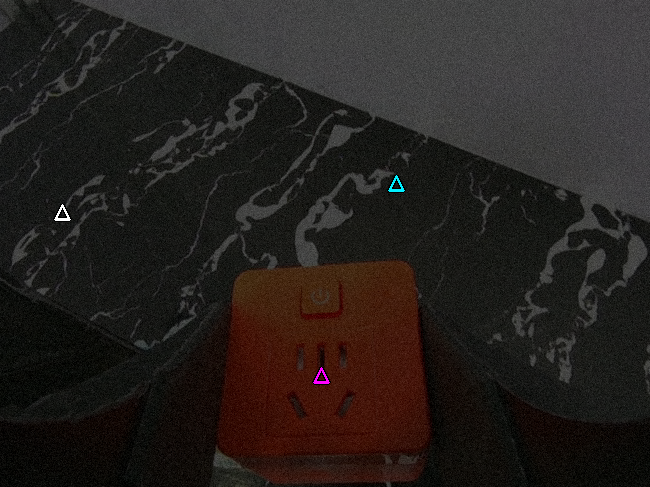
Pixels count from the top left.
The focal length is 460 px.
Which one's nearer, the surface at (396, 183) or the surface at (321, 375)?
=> surface at (321, 375)
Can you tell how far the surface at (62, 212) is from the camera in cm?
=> 30
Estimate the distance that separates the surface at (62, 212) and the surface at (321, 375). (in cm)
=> 25
